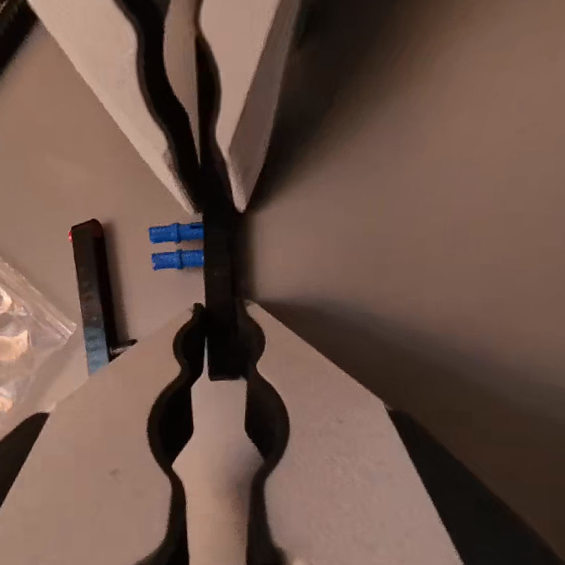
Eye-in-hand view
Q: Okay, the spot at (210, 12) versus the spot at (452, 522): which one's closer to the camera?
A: spot at (452, 522)
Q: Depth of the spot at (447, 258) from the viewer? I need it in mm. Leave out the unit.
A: 144
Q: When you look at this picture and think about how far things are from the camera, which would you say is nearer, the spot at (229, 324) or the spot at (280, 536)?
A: spot at (280, 536)
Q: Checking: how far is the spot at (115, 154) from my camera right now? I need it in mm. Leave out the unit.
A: 179
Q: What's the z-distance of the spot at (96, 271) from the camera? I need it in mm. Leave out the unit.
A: 164
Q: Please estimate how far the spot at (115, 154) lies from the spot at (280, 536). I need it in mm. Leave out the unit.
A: 145
